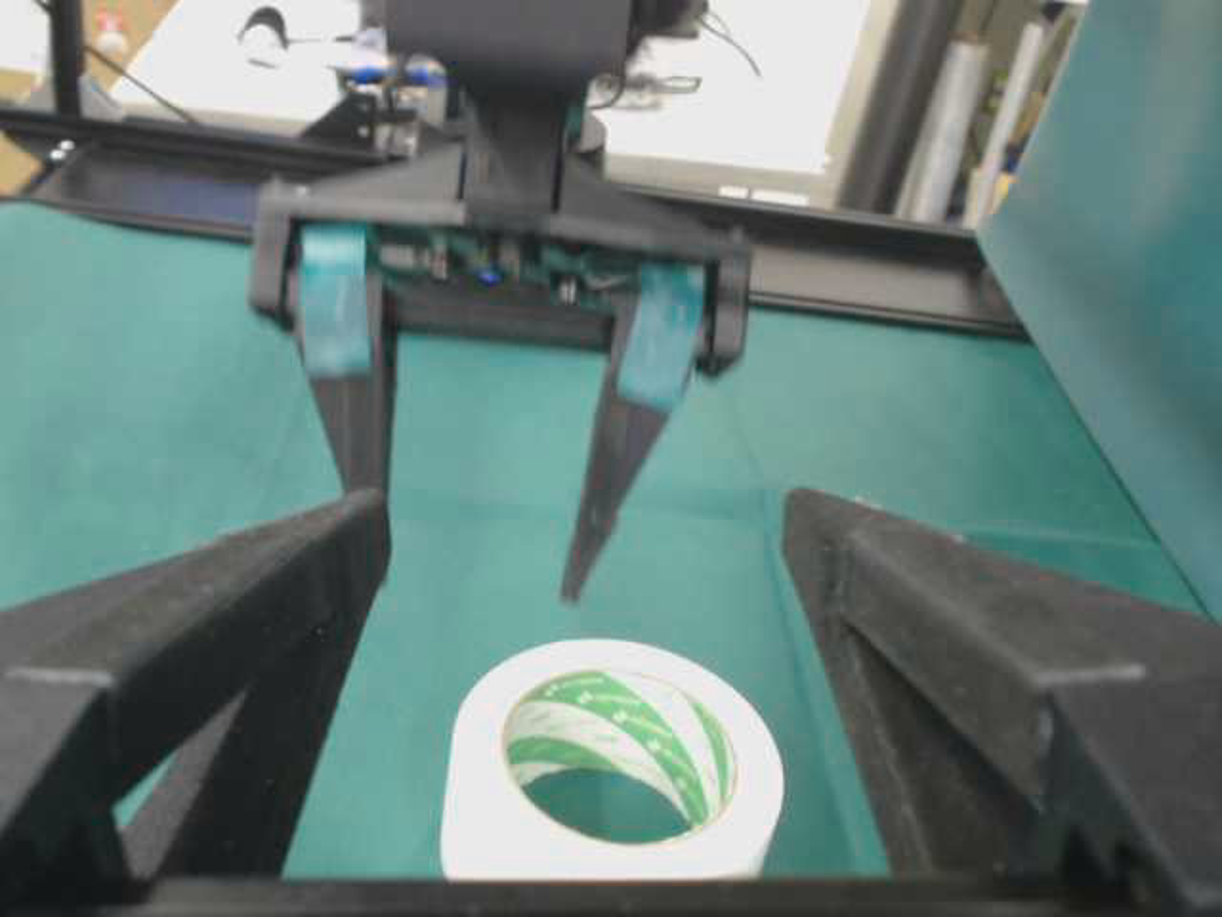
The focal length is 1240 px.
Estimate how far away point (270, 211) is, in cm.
29.8
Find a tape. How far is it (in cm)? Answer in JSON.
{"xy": [634, 711], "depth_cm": 41.7}
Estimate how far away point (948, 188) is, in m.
2.943
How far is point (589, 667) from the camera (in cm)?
40.8
